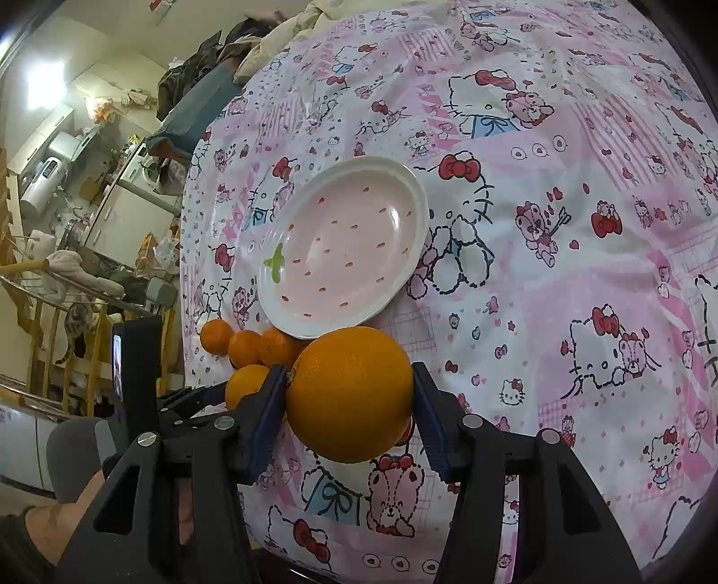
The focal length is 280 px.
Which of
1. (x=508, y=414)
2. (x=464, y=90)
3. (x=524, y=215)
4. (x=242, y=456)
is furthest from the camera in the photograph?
(x=464, y=90)

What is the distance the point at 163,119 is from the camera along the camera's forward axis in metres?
0.685

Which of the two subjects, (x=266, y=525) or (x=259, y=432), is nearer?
(x=259, y=432)

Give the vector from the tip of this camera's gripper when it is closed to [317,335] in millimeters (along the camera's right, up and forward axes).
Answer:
(-26, 7, 92)

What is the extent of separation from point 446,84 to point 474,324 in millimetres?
308

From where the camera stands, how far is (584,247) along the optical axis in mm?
146

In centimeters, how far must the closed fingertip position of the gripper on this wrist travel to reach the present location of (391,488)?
10.3

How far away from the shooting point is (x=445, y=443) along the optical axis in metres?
0.068

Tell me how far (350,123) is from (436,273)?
0.254 m

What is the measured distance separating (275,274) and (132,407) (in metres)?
0.210

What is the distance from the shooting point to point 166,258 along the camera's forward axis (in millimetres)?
1703

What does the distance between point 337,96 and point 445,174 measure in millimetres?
282

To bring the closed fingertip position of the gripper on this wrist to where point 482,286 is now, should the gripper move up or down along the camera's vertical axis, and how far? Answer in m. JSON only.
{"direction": "up", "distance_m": 0.045}

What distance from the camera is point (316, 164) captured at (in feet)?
1.097

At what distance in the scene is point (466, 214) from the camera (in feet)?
0.653

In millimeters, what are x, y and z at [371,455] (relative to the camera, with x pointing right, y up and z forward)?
(9, -63, 99)

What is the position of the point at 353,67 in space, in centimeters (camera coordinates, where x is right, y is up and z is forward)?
(1.0, 42.5, 37.7)

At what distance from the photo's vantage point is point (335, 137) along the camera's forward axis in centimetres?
32.5

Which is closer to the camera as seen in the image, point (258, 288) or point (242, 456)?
point (242, 456)

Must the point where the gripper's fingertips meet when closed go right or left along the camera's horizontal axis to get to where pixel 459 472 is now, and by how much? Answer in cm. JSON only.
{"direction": "right", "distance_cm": 2.9}

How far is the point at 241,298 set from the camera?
0.327 meters

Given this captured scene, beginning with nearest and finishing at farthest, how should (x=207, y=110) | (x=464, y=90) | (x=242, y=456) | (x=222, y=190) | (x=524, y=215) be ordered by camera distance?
1. (x=242, y=456)
2. (x=524, y=215)
3. (x=464, y=90)
4. (x=222, y=190)
5. (x=207, y=110)

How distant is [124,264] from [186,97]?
200.1 centimetres

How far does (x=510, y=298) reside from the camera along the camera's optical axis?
16.8cm

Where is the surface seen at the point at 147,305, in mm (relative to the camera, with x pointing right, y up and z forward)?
(-1611, -49, 1807)

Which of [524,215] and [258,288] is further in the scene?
[258,288]

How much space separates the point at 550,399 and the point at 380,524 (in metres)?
0.140
